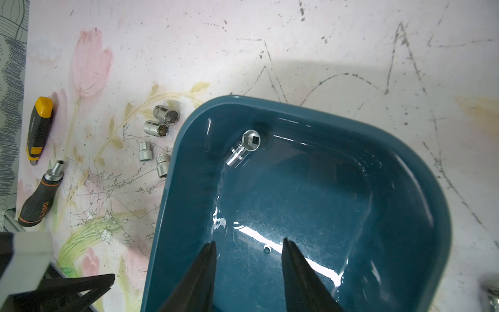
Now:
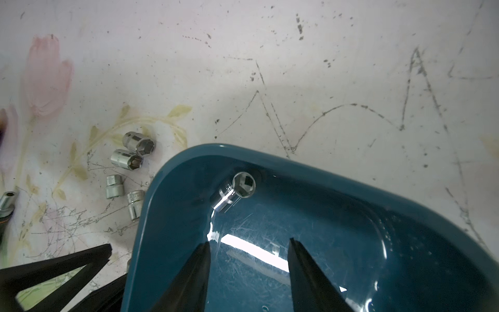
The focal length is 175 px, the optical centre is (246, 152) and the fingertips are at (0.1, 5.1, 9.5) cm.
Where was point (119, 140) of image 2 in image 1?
[149, 114]
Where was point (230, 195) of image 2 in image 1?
[241, 152]
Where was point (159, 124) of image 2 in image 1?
[183, 98]
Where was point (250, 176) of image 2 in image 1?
[257, 135]
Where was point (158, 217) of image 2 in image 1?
[182, 167]
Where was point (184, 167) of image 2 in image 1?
[204, 119]
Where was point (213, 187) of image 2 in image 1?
[226, 147]
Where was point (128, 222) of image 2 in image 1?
[156, 182]
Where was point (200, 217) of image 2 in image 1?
[215, 173]
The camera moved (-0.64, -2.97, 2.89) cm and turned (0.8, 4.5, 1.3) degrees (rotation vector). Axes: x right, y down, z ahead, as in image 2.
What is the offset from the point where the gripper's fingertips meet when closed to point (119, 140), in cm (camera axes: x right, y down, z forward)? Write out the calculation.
Same point in image 1: (149, 114)
Lens distortion: small, but non-square pixels can throw off triangulation
Estimated depth ~ 20.1 cm
Right of the camera = (x - centre x) * depth / focal length = (119 - 246) * 20.1 / 175 = -14.6 cm
Down from the camera = (y - centre y) * depth / focal length = (140 - 152) * 20.1 / 175 = -1.4 cm
Offset = (right, down, depth) - fingertips = (-14.6, -1.4, 20.1) - (0.1, 5.1, 9.5) = (-14.7, -6.5, 10.6) cm
Between the fingers? no
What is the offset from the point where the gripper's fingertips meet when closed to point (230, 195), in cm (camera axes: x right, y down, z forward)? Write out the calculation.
Same point in image 1: (241, 152)
Lens distortion: small
Without the rotation = (241, 152) rotated by (-0.8, -4.5, -1.3) degrees = (227, 155)
Disparity in y = 155 - 195 = -40 px
Pixels from centre = 155 - 152 = 3 px
Depth = (focal length * move down - pixels from centre * move ahead) / disparity = (175 * (-2.97) - 3 * 2.89) / (-40) = (-519.75 - 8.67) / (-40) = -528.42 / (-40) = 13.2 cm
Right of the camera ~ -1.2 cm
Down from the camera ~ 3.0 cm
Offset = (right, down, depth) - fingertips = (-1.2, 3.0, 13.2) - (0.1, 5.1, 9.5) = (-1.3, -2.1, 3.7) cm
Between the fingers? no
